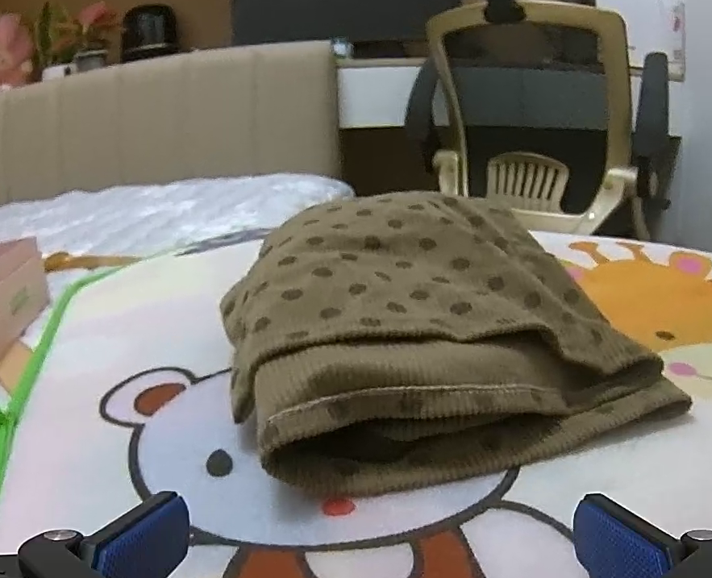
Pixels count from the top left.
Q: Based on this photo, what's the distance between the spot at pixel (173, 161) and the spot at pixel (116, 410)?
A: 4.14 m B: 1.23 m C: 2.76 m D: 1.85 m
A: B
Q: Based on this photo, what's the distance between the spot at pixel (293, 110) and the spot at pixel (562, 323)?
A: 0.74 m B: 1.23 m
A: B
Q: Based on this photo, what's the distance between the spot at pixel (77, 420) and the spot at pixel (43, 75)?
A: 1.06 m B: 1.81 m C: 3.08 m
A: B
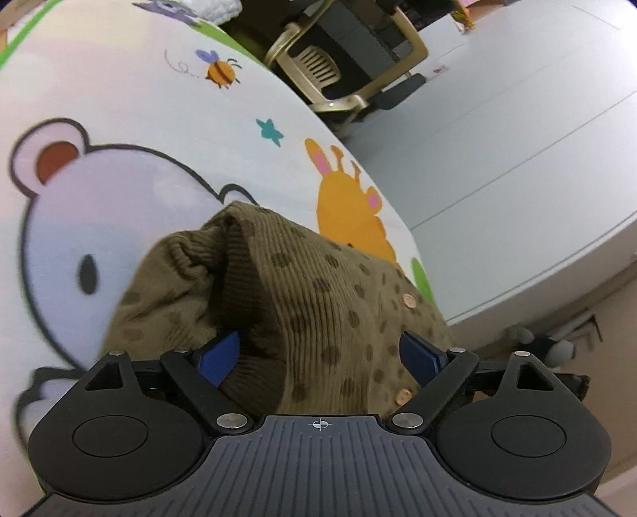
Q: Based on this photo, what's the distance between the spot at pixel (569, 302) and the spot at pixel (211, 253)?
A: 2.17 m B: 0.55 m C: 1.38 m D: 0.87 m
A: C
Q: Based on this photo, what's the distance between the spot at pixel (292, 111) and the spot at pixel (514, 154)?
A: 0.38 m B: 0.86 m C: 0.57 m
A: B
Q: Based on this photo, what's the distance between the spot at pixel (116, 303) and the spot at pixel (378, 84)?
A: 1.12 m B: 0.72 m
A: A
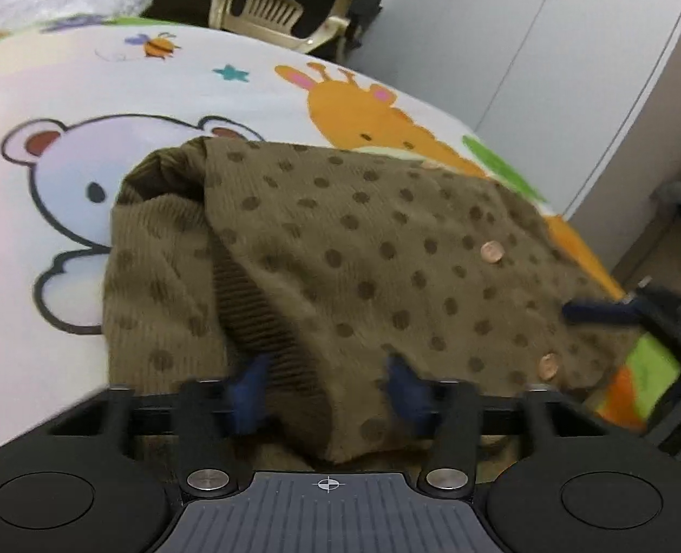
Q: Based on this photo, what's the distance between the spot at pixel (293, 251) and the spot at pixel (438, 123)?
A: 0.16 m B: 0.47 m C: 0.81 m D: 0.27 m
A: B
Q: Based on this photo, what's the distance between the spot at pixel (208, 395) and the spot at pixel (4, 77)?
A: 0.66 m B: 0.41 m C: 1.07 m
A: B
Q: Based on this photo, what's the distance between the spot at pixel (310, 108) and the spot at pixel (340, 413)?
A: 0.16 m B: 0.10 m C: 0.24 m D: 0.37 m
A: D
